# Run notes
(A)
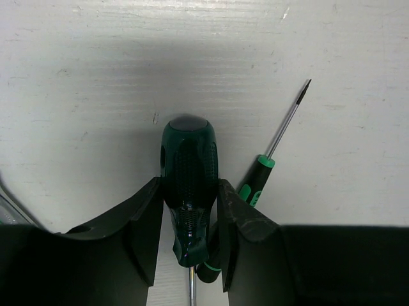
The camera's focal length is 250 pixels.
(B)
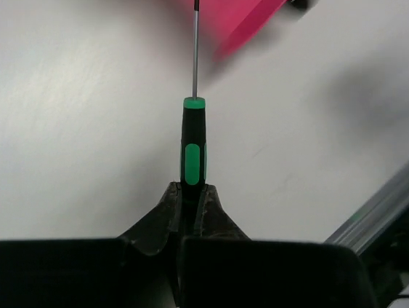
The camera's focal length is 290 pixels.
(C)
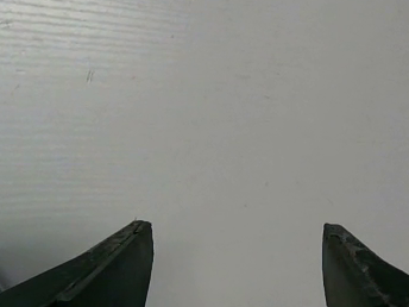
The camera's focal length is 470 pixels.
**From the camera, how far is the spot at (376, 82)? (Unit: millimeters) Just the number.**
385

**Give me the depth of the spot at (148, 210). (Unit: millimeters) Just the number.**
304

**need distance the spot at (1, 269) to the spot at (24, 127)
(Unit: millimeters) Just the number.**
80

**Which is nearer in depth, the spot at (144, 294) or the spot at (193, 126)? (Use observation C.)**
spot at (144, 294)

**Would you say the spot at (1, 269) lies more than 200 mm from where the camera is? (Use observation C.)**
Yes.

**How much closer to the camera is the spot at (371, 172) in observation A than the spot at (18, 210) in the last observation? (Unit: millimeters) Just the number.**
100

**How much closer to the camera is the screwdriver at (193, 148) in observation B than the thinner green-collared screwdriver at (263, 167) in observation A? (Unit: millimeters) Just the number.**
22

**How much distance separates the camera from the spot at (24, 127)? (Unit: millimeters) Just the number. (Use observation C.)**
268

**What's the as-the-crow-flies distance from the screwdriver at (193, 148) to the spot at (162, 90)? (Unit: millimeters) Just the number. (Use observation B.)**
163

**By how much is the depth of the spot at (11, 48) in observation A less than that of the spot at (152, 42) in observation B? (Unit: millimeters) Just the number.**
153

